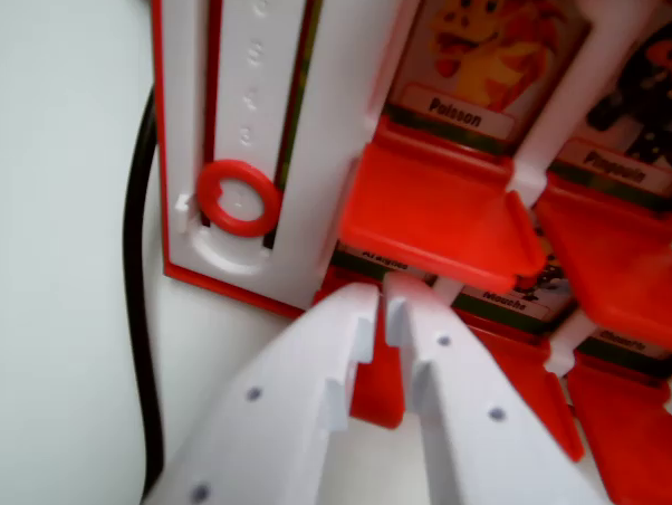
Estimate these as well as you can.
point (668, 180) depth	6.9 centimeters
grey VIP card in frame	No
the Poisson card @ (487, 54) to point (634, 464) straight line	8.2 centimeters
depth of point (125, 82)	12.0 centimeters
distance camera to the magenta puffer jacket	Not in view
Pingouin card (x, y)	(649, 88)
